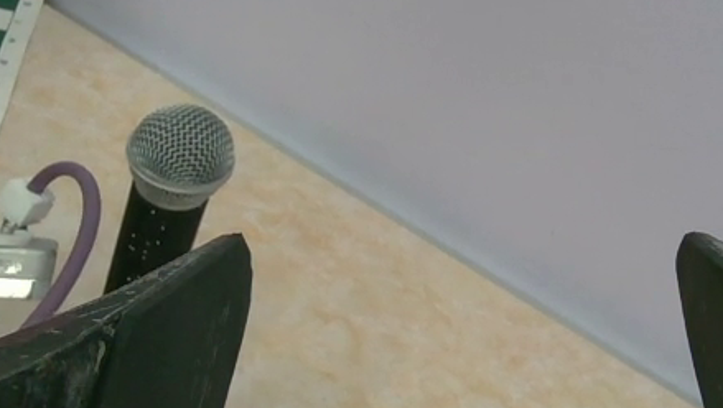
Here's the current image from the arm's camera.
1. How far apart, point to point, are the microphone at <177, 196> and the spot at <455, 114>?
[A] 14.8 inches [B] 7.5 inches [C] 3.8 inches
A
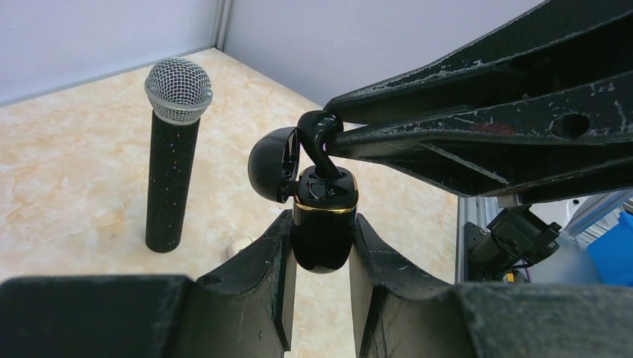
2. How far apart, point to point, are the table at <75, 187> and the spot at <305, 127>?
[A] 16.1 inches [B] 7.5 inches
A
